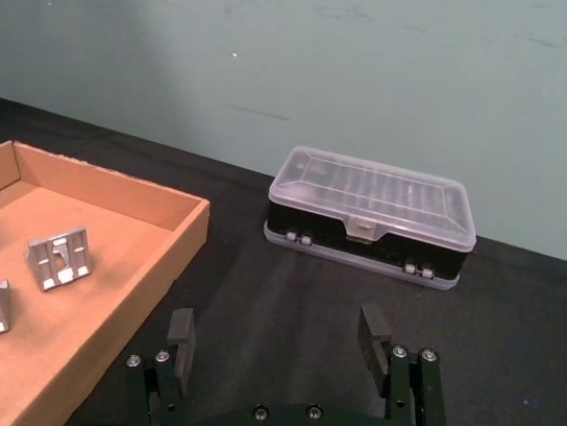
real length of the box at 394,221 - 152 mm.
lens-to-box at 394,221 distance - 304 mm.
